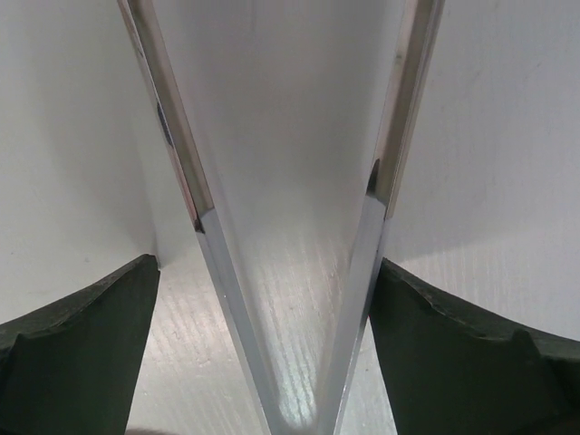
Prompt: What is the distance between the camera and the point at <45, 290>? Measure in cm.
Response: I'd estimate 15.3 cm.

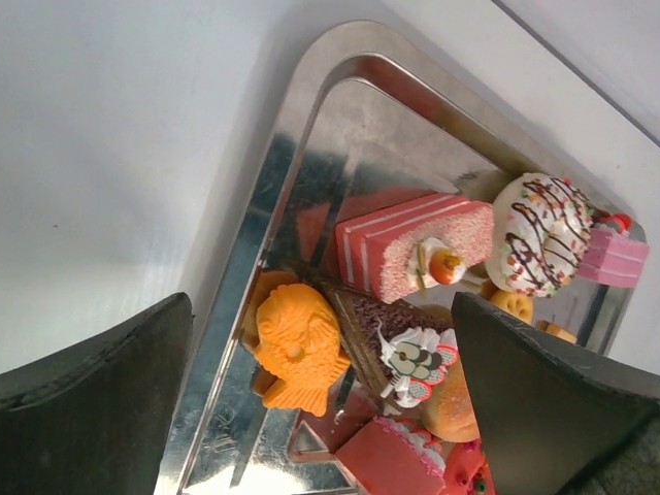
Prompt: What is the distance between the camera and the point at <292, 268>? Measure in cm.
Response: I'd estimate 18.7 cm.

